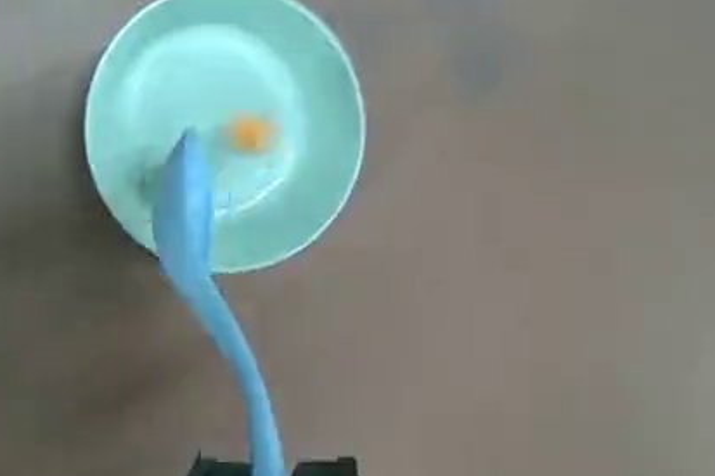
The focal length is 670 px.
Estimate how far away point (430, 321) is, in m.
0.40
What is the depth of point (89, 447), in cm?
34.4
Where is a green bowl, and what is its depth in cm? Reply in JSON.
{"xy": [217, 54], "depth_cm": 30.7}
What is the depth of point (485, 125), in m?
0.37
